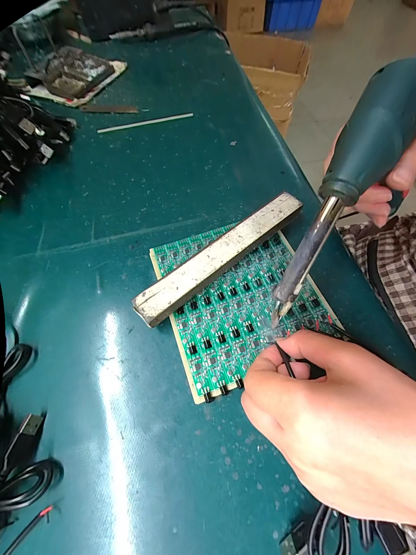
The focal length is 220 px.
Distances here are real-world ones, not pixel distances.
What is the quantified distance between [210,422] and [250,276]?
0.429 ft

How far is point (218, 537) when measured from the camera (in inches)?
5.69

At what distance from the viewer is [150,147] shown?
32.2cm

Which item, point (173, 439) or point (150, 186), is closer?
point (173, 439)

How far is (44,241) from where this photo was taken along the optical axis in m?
0.25

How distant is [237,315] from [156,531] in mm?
158

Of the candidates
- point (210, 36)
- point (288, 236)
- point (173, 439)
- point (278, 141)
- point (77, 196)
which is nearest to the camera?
point (173, 439)

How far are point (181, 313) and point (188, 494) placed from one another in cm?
12.9

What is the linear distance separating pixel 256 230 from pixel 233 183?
0.10 metres

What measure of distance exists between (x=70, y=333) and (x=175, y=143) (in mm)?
294

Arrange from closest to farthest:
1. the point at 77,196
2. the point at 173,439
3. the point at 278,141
1. the point at 173,439
2. the point at 77,196
3. the point at 278,141

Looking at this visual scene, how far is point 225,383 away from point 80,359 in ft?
0.42

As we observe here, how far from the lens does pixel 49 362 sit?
0.19 m

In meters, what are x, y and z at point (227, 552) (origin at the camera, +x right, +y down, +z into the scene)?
(0.012, 0.177, 0.142)

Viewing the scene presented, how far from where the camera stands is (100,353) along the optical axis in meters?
0.20

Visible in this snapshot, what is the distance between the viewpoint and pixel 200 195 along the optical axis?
280mm

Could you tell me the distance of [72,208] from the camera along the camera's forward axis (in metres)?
0.27

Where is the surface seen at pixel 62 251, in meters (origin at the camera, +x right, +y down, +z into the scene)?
(-0.162, -0.029, 0.244)

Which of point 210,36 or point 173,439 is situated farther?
point 210,36

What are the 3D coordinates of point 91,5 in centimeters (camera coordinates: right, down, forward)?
(-22.3, -52.1, 42.1)

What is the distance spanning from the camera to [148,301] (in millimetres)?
187

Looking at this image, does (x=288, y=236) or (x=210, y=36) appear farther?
(x=210, y=36)

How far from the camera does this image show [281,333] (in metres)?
0.19
